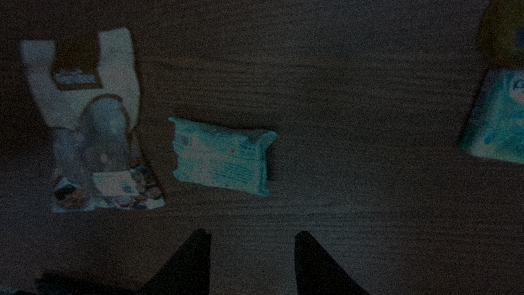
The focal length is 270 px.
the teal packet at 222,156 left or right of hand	Left.
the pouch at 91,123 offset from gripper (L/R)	21.0 centimetres left.
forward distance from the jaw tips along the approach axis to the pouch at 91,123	23.6 centimetres.
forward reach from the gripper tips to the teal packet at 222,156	19.2 centimetres.
